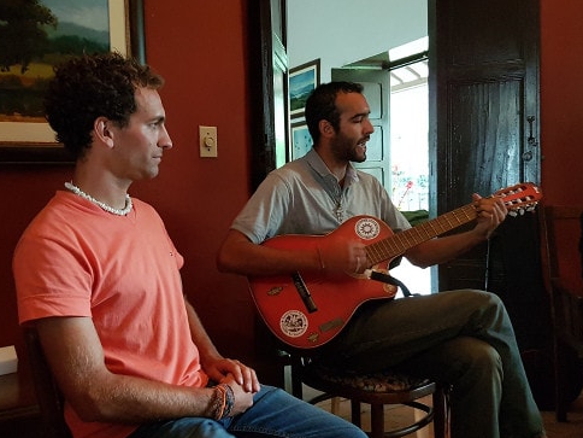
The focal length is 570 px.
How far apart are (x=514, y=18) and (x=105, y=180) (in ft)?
7.77

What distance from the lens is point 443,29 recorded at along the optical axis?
287cm

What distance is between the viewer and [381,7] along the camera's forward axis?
14.3ft

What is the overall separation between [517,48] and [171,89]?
176 centimetres

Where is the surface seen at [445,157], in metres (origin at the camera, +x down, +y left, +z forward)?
(-0.30, -0.76, 2.86)

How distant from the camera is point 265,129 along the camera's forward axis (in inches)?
80.3

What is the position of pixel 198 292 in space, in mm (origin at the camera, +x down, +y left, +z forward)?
(254, 323, 1968)

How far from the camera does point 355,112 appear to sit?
1865 mm

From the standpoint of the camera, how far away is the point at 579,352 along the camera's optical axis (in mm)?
2054

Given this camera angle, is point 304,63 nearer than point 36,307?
No

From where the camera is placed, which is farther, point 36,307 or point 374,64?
point 374,64

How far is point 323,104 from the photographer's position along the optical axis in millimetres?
1909

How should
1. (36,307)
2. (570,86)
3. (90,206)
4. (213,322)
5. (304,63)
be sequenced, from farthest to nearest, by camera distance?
(304,63) > (570,86) > (213,322) > (90,206) > (36,307)

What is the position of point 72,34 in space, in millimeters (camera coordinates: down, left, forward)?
(-563, 668, 1723)

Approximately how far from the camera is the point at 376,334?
1545mm

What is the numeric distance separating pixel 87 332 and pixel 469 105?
94.0 inches

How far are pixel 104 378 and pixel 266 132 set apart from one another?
129 cm

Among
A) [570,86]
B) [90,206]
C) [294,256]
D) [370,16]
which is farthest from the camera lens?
[370,16]

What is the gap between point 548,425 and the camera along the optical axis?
7.89 feet

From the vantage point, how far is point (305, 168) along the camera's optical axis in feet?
6.02

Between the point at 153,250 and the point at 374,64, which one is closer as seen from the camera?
the point at 153,250

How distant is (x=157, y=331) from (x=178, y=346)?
0.07m

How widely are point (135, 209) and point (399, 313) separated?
2.52 ft
